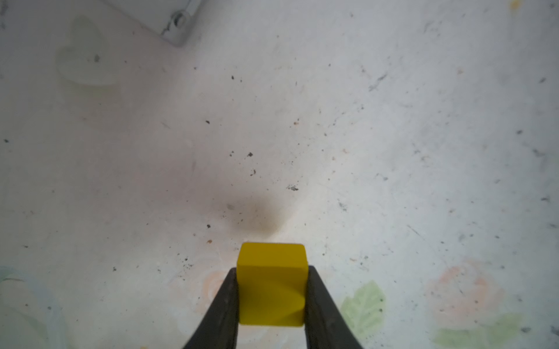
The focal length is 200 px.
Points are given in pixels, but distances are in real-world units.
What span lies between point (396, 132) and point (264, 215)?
8.5 cm

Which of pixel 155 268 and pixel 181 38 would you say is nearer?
pixel 181 38

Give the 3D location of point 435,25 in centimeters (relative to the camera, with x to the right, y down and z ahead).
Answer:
(7.6, -6.2, 9.1)

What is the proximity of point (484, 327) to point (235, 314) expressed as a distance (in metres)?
0.163

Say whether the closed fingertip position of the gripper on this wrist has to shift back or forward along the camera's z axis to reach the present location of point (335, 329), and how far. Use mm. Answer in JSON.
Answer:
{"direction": "back", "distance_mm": 34}

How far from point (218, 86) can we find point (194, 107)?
0.017 metres

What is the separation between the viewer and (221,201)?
12.0cm

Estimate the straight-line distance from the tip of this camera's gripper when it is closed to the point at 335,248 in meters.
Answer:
0.049

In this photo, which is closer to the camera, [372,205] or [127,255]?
[372,205]

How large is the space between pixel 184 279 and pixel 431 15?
19.8cm

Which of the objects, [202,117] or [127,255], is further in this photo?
[127,255]

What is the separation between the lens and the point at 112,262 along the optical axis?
0.451 feet

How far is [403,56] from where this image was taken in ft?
0.311

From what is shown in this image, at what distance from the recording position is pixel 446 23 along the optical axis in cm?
9.0

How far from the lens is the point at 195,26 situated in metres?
0.099

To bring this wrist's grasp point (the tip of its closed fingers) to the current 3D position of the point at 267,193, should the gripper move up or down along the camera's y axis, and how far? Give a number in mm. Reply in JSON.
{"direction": "up", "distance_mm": 37}

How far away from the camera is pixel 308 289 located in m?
0.083

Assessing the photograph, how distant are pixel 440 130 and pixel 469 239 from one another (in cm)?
6.4

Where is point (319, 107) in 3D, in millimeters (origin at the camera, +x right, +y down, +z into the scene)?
(25, -30, 103)

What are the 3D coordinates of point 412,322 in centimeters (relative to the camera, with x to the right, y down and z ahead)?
(9.3, 9.6, 13.0)

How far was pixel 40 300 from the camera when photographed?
15.2 centimetres

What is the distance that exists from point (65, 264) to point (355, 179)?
20.7cm

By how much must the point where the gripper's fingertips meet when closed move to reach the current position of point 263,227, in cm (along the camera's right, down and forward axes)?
(-0.5, -1.6, 2.8)

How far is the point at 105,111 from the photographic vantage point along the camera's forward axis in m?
0.113

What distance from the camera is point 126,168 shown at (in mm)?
120
